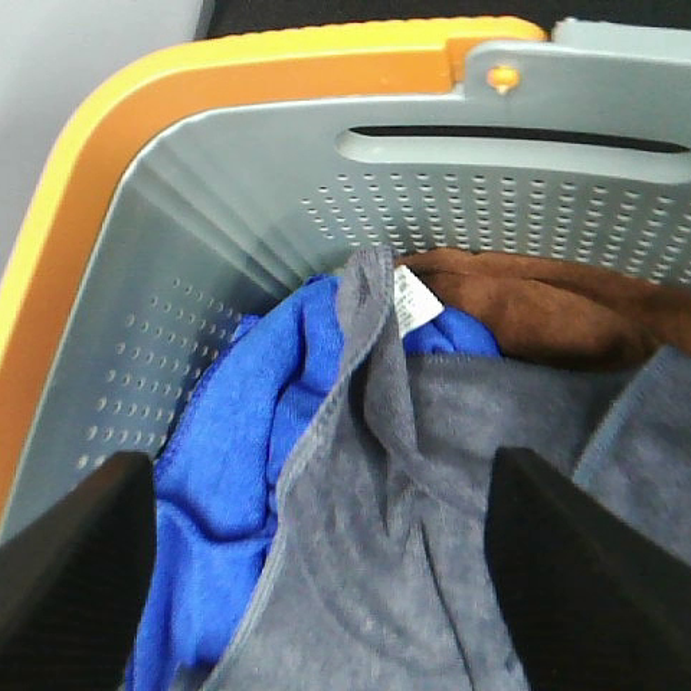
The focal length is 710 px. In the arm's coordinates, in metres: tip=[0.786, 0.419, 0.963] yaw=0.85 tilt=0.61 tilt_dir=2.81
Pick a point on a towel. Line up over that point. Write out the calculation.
Towel: at (436, 475)
Spot straight below the gripper: (405, 478)
Offset right in the image ≈ 0.011 m
Offset up in the image ≈ 0.001 m
Image right, in the arm's axes = (cos(yaw), sin(yaw)) = (cos(0.85), sin(0.85)) = (0.660, 0.751)
Image up, in the arm's axes = (-sin(yaw), cos(yaw)) = (-0.751, 0.660)
Move = offset right · image right + offset up · image up = 0.011 · (0.660, 0.751) + 0.001 · (-0.751, 0.660) = (0.007, 0.009) m
Goal = tip + move = (0.786, 0.419) + (0.007, 0.009) = (0.793, 0.428) m
Length of the move = √(0.007² + 0.009²) = 0.011 m
Lined up before the move (within 0.02 m)? 0.011 < 0.02, so yes
